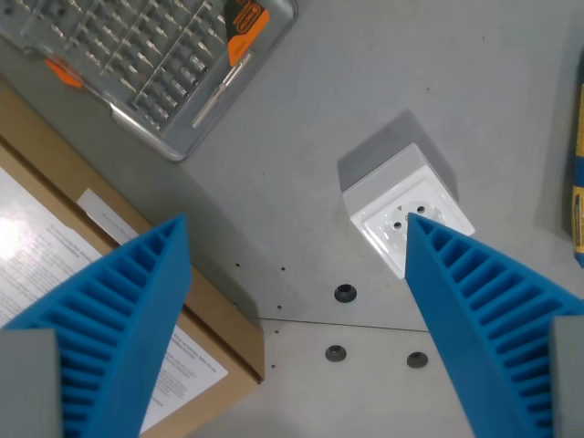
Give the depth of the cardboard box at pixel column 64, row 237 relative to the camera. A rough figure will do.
I'd say 357mm.
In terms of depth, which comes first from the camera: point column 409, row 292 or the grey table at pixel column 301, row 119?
Pretty sure it's the grey table at pixel column 301, row 119.
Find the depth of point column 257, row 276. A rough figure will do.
Maybe 440mm.
